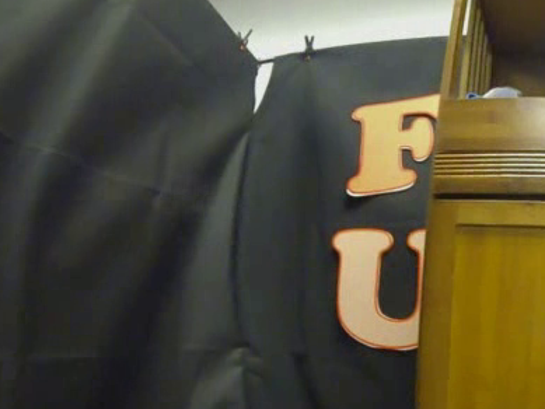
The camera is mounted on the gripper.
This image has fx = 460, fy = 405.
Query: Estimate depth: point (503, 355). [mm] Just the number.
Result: 403
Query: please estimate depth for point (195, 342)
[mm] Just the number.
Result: 1070
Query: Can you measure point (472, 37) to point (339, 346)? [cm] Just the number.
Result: 84.9
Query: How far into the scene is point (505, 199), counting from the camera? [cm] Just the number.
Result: 46.9
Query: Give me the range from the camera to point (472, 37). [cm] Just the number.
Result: 72.2
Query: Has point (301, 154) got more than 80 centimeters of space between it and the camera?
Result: yes
